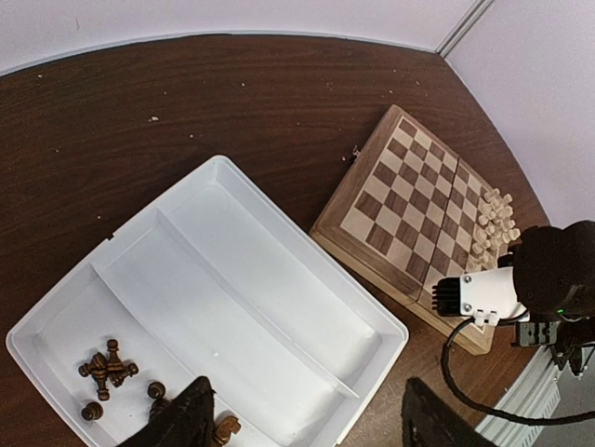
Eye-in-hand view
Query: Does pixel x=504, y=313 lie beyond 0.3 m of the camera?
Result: No
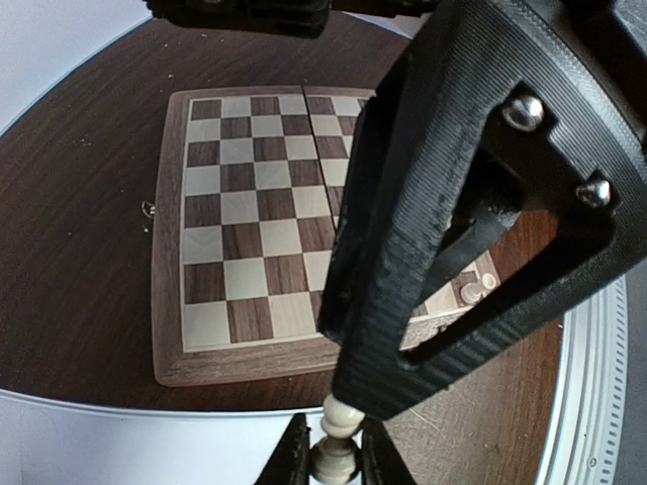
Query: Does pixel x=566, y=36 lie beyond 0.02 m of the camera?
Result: Yes
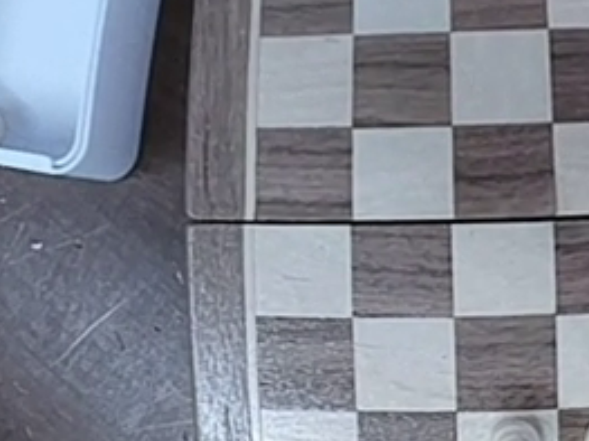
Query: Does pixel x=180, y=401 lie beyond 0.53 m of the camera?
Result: No
